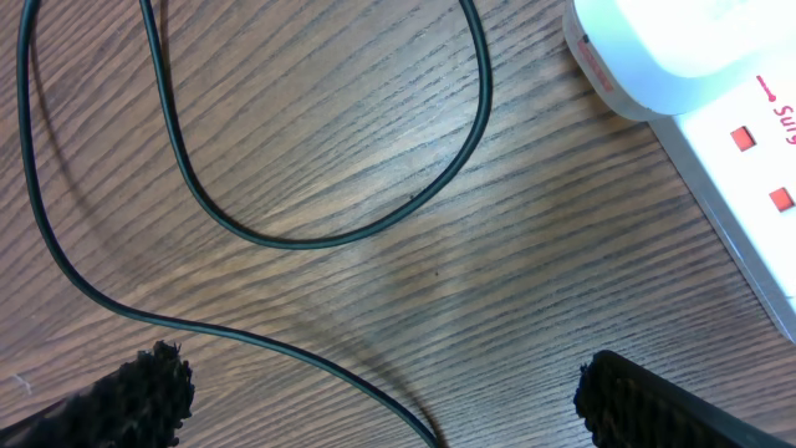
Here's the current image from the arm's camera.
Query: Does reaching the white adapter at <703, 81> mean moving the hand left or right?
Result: right
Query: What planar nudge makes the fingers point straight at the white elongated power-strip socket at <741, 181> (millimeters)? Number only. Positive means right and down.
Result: (109, -31)
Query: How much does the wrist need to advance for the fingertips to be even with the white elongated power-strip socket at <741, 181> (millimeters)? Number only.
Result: 48
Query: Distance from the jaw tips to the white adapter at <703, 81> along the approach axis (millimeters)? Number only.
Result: 30
